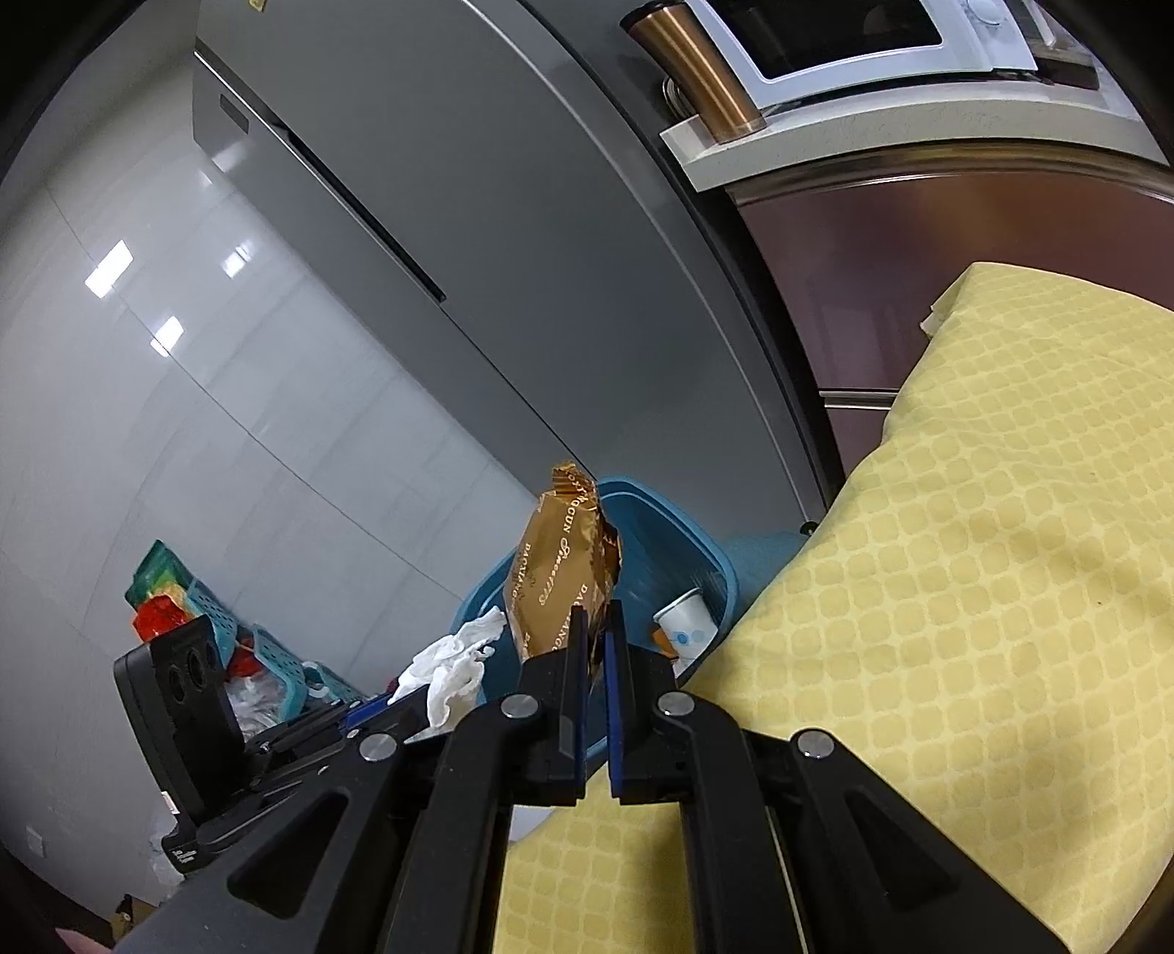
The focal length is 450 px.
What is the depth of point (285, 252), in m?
0.846
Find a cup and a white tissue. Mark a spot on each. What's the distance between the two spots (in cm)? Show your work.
Cup: at (687, 621), depth ≈ 35.7 cm
White tissue: at (450, 667), depth ≈ 20.0 cm
Offset across the image ≈ 14.8 cm
Depth offset = 35.7 - 20.0 = 15.7 cm
Straight-line distance = sqrt(offset across the image^2 + depth offset^2) = sqrt(14.8^2 + 15.7^2) = 21.6 cm
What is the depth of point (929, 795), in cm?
8.0
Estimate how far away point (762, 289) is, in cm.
53.3
